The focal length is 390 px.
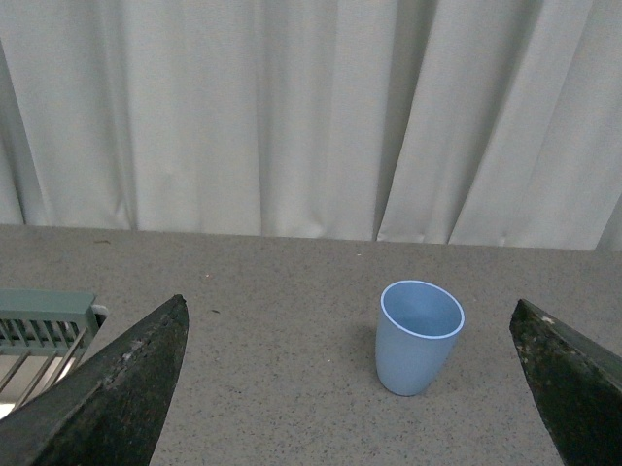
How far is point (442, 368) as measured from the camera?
44.3 cm

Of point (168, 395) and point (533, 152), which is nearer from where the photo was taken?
point (168, 395)

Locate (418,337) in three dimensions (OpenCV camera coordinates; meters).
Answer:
(0.094, 0.086, 0.339)

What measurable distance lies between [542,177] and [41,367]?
0.763 meters

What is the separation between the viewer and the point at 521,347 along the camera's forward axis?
0.310ft

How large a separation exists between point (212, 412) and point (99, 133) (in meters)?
0.451

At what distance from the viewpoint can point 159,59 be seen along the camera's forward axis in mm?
517

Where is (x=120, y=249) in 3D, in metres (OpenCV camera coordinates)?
(-0.296, 0.016, 0.599)

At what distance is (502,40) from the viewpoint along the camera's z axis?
0.516 metres

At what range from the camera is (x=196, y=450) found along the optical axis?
0.344m

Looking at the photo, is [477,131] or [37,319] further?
[477,131]

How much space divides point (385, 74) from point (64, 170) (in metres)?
0.508

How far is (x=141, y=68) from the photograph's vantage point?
52.2cm

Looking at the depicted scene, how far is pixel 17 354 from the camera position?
490 mm

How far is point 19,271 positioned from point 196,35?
41.2 cm

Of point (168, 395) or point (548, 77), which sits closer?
point (168, 395)

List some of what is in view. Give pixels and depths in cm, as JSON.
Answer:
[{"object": "grey-green slatted rack", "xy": [44, 322], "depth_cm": 48.3}, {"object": "blue cup", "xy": [419, 336], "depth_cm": 33.8}]

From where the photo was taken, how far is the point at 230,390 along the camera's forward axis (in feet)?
1.306
